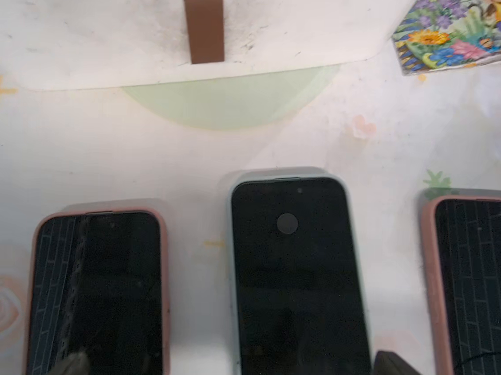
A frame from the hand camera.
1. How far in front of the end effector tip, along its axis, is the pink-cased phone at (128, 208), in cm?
8.9 cm
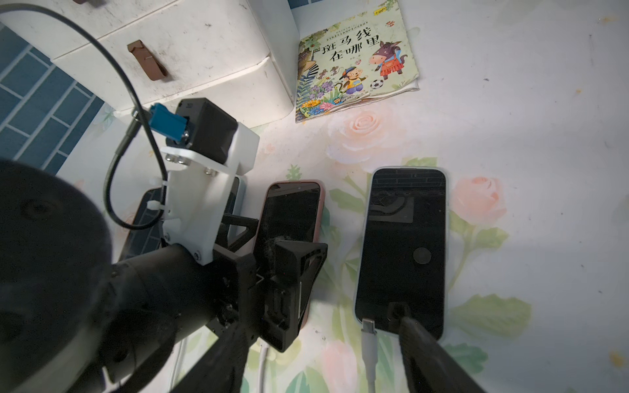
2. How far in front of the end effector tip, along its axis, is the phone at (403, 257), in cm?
9.8 cm
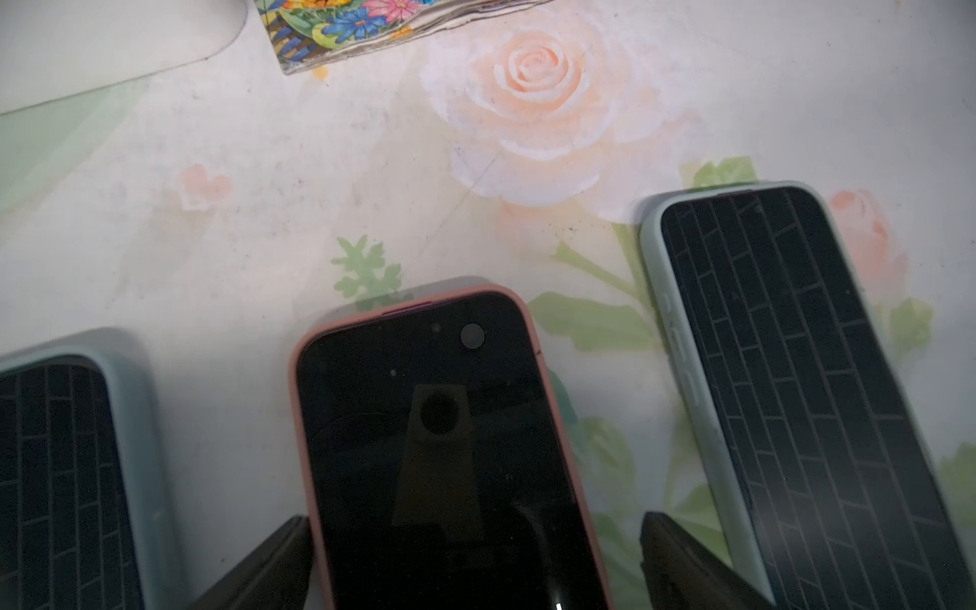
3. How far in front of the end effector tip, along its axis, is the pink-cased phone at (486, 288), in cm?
3.7 cm
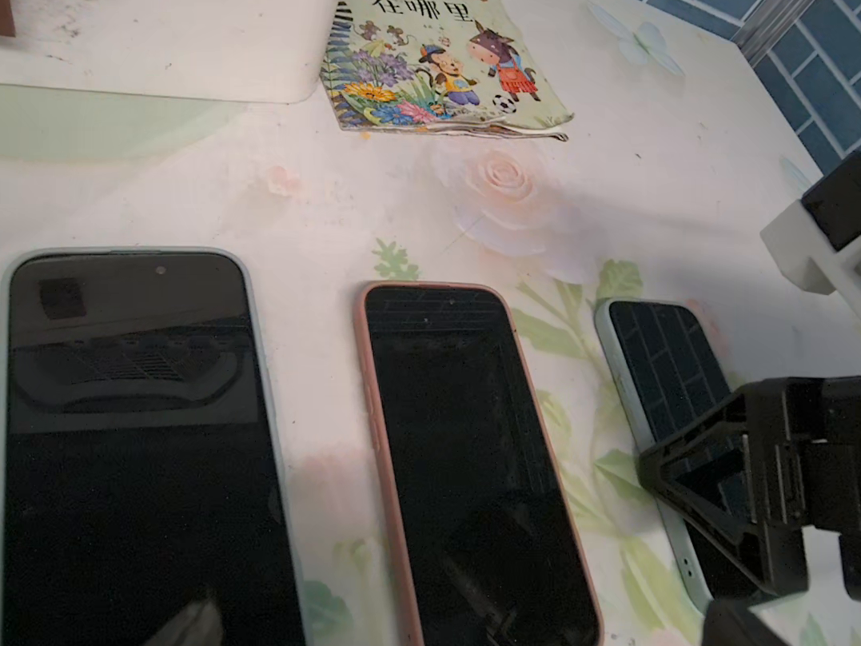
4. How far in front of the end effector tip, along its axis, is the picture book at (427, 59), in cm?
30.6 cm
